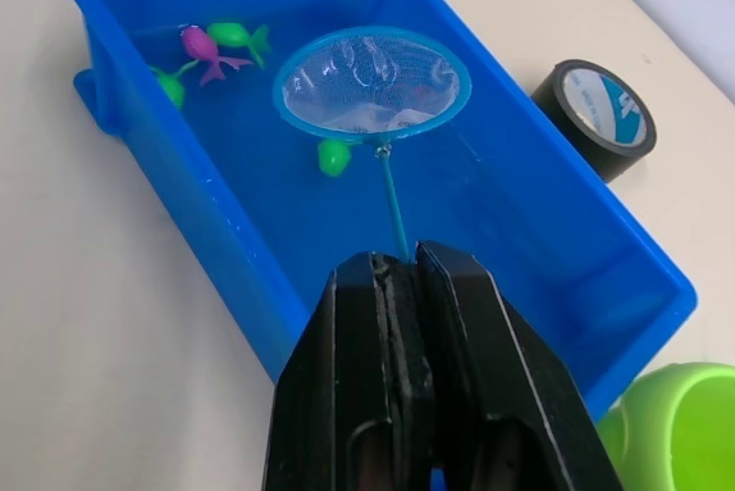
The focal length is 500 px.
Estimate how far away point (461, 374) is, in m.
0.060
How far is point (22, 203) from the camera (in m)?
0.218
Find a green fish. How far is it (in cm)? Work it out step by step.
Pixel: (332, 157)
Edge pixels: (318, 158), (350, 158)
Span in pixels = 350 - 318 = 32 px
Physical span ≈ 1.7 cm
Distance from the camera = focal length * physical span / span in pixels = 500 * 1.7 / 32 = 26.6 cm
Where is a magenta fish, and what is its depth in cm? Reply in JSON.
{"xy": [202, 48], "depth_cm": 25.7}
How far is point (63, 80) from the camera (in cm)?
25.0
